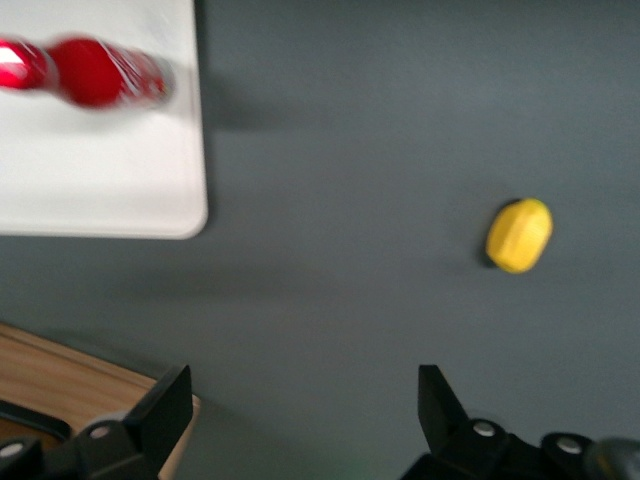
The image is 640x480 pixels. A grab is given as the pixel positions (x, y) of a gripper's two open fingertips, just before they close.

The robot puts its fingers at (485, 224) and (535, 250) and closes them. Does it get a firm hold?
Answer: Yes

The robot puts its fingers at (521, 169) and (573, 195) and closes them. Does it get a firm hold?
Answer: No

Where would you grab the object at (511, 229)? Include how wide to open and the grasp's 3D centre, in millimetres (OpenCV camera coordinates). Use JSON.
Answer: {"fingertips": [[491, 266], [542, 198]], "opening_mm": 90, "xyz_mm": [210, -8, 420]}

